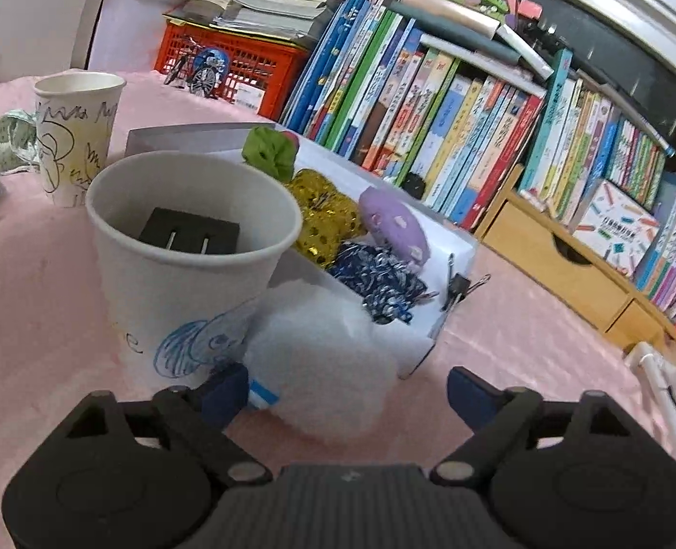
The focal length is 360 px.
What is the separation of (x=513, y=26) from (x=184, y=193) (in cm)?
57.3

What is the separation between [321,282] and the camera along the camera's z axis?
20.7 cm

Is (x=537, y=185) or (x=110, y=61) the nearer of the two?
(x=537, y=185)

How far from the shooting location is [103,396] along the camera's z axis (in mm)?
76

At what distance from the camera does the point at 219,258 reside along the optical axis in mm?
92

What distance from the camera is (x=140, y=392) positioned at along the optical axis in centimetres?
13.7

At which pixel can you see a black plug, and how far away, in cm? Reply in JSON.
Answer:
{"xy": [188, 230], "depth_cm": 12.6}

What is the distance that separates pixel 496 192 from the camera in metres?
0.464

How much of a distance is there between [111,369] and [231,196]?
0.098 metres

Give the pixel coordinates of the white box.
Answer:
[452, 250]

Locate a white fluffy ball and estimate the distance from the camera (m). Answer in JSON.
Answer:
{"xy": [322, 360], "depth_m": 0.148}

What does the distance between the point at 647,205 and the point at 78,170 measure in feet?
2.258

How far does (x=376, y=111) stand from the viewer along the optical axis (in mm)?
522

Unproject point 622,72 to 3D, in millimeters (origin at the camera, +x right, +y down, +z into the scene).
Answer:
(588, -433, 478)

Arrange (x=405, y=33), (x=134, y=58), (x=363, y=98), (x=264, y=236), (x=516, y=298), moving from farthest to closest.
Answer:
(x=134, y=58) → (x=363, y=98) → (x=405, y=33) → (x=516, y=298) → (x=264, y=236)

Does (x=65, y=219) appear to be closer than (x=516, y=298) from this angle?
Yes

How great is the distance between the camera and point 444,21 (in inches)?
16.49

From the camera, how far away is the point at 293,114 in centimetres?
55.3

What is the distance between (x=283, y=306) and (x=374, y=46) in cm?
49.4

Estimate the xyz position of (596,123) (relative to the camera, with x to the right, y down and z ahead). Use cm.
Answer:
(38.3, -23.1, 39.7)
